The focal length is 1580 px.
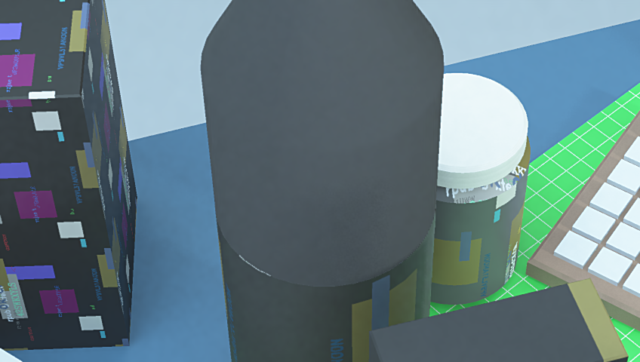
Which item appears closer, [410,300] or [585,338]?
[585,338]

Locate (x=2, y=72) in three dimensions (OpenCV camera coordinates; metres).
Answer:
(-0.130, -0.044, 0.646)

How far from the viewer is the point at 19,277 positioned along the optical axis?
0.726 m

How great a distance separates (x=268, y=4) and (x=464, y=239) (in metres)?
0.241

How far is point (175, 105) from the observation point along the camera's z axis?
1.928m

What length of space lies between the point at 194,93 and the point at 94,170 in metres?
1.274

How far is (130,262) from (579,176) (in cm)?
24.0

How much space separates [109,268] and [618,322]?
0.821ft

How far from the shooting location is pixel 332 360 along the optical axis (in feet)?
2.092

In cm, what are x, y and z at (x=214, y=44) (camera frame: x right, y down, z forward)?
(-3.7, -4.8, 56.0)

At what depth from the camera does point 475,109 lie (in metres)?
0.728

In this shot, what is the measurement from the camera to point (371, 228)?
1.899 ft

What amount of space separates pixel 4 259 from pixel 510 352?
0.857ft

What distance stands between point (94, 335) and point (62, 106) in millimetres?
162

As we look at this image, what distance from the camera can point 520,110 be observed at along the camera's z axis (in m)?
0.727

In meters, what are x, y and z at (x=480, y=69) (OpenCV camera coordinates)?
(0.090, -0.063, 0.891)

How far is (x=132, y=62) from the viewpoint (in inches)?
77.86

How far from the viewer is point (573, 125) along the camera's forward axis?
0.862 metres

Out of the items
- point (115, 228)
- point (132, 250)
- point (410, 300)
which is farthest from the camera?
point (132, 250)

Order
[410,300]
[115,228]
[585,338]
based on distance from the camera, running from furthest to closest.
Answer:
[115,228], [410,300], [585,338]

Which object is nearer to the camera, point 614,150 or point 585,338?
point 585,338

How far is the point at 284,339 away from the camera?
633 mm
